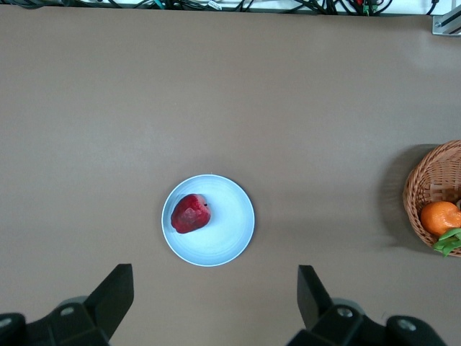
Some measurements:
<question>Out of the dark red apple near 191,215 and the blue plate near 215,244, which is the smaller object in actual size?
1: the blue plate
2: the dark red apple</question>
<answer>2</answer>
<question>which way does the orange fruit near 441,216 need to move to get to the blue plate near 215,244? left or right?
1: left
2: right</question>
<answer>1</answer>
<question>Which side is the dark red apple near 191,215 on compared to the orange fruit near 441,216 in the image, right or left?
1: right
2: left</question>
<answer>2</answer>
